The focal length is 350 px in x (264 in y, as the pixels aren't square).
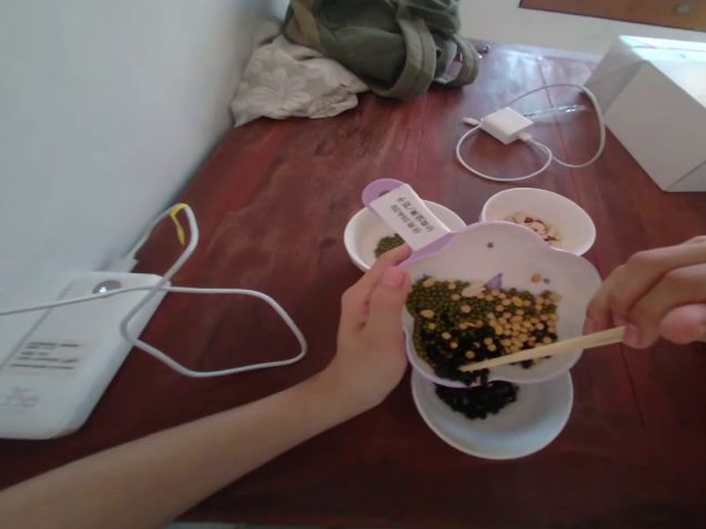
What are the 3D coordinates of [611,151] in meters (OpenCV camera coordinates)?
(0.402, -0.228, 0.448)

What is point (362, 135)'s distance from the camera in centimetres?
47.8

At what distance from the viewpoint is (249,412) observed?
0.262m

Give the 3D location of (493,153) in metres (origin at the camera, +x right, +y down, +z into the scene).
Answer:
(0.203, -0.212, 0.456)

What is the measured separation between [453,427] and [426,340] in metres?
0.085

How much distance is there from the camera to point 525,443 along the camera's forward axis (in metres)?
0.240

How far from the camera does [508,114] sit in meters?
0.441

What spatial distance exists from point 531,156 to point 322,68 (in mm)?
349

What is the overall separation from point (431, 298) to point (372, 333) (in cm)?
5.7

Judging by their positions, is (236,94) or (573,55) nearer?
(236,94)

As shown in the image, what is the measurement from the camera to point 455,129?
483mm

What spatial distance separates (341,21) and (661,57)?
1.631 feet

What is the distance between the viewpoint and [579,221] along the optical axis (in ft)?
1.080

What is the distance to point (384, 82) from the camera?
499mm

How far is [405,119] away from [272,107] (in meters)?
0.193

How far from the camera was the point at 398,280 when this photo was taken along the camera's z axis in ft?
0.699

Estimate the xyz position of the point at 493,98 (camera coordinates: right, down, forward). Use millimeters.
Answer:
(242, -385, 526)

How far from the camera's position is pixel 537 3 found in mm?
1139

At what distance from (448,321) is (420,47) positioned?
0.503 meters
